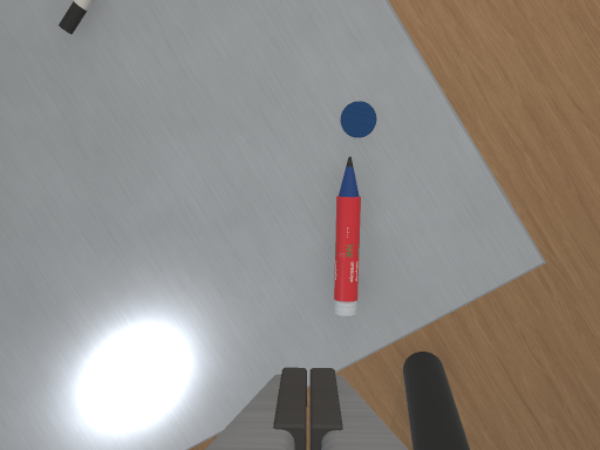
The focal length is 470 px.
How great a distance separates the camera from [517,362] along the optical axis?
1025mm

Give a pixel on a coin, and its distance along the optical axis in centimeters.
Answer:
(358, 118), 32.9 centimeters

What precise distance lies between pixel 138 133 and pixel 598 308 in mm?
1006

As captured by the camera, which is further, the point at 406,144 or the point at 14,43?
the point at 14,43

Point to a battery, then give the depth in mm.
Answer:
(74, 15), 344 mm

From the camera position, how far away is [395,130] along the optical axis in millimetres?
328

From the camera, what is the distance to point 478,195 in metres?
0.325

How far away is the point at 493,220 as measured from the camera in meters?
0.325

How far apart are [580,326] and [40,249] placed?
3.379ft

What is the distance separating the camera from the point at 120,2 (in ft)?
1.137

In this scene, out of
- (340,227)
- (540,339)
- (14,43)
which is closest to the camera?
(340,227)

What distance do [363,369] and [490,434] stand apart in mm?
314

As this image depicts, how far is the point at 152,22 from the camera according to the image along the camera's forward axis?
345 millimetres

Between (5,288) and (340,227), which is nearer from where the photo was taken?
(340,227)

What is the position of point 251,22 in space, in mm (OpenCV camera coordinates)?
(-35, -144, 333)

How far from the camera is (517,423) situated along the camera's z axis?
1.043 meters

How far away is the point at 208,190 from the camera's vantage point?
0.355 metres

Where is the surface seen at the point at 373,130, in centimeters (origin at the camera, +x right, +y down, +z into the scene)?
(5.2, -6.6, 33.0)

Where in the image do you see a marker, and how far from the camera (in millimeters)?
(347,245), 327 millimeters

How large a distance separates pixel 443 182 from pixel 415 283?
0.075 meters
